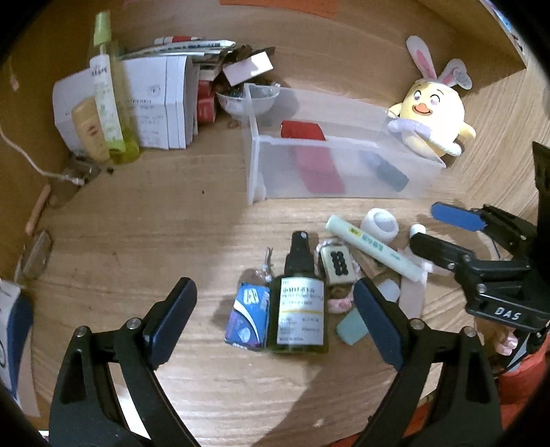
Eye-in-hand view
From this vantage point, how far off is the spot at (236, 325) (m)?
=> 0.131 meters
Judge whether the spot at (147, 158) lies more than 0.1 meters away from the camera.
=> yes
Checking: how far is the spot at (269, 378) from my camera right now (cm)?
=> 11.7 centimeters
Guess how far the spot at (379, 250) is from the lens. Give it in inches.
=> 6.5 inches
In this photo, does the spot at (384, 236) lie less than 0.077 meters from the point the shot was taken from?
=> no
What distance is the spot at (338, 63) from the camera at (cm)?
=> 31.0 centimeters
